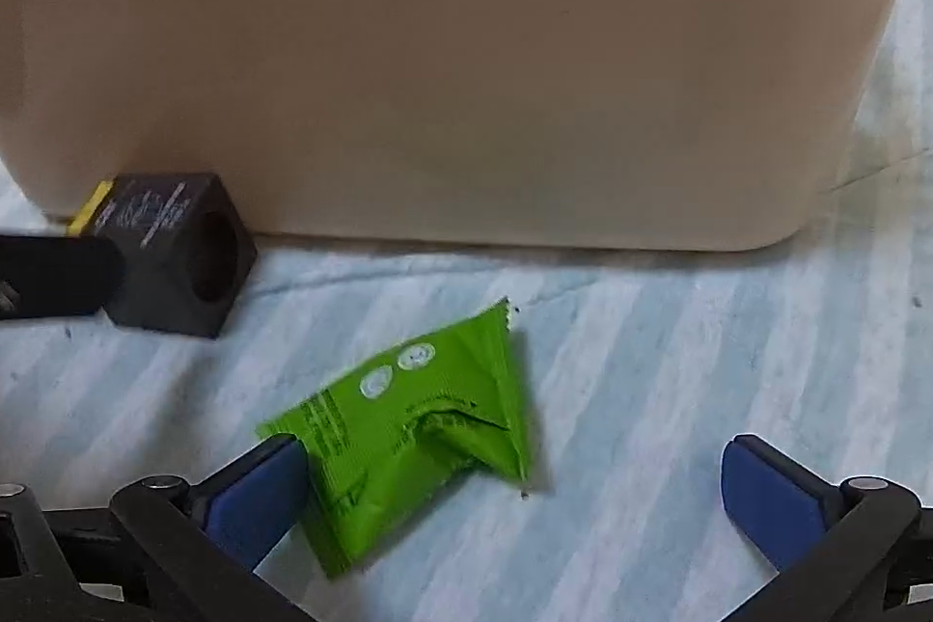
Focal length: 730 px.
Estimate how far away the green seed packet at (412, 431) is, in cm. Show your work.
Real span ≈ 3.2 cm
Opposite edges: (375, 357), (440, 486)
Span in the image = √((440 − 375)² + (486 − 357)²) = 144 px
Distance from the camera = focal length × real span / span in the image = 730 × 3.2 / 144 = 16.2 cm
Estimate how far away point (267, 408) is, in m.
0.17
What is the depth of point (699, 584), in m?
0.14
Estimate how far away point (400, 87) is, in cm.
15.0
